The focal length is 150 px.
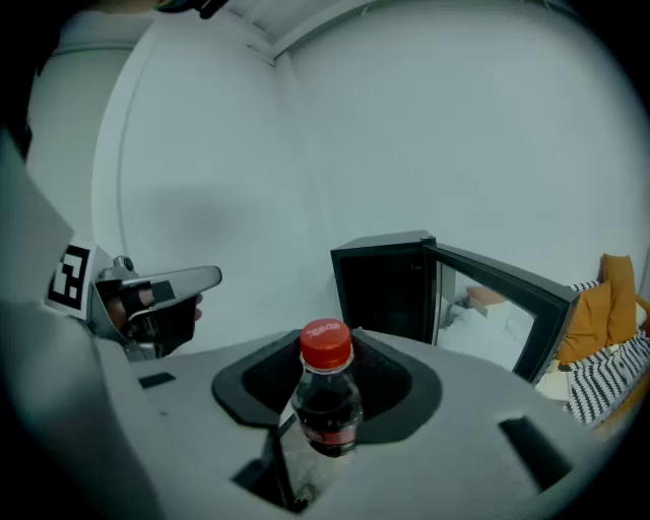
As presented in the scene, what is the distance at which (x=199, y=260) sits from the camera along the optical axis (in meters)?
0.494

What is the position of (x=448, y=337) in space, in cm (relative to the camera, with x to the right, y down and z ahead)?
(46.6, 30.9, 45.3)

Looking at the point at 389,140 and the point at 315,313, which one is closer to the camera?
the point at 389,140

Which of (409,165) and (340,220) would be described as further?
(340,220)

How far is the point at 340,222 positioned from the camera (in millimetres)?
908

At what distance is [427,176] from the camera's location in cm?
62.7

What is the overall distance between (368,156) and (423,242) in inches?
23.06

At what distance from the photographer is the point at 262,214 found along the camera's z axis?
29.49 inches

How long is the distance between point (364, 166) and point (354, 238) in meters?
0.411

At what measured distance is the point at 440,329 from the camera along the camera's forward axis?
1.429 ft

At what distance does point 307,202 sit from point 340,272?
0.575 metres

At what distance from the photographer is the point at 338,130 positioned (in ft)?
2.462

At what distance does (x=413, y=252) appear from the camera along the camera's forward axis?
455 millimetres

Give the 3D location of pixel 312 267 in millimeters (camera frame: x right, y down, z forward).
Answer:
(-95, 75, 1054)

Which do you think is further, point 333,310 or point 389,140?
point 333,310

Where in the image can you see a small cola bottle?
[327, 399]

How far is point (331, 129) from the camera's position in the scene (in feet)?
2.511

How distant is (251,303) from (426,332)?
0.742m
